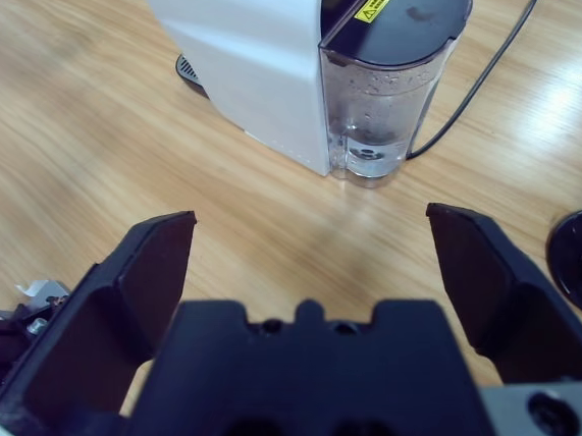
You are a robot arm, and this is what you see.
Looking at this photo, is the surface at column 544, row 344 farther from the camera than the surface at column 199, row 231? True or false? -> false
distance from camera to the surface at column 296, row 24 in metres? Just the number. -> 0.192
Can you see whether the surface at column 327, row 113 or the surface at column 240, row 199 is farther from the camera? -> surface at column 240, row 199
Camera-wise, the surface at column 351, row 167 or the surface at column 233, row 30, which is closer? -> surface at column 233, row 30
